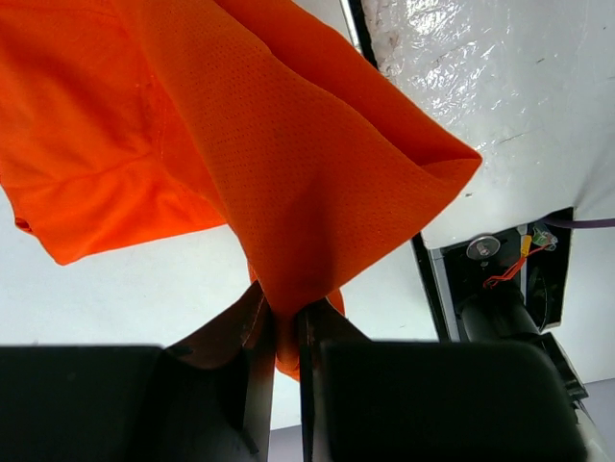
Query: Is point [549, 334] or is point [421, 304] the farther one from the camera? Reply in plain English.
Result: That's point [421, 304].
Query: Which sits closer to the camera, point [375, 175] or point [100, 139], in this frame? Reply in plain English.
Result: Should be point [375, 175].
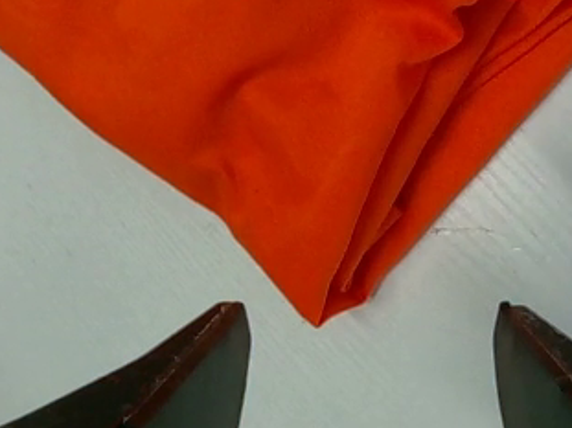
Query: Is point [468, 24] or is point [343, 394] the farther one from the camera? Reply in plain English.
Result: That's point [343, 394].
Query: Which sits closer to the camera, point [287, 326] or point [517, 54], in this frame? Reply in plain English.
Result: Should be point [517, 54].
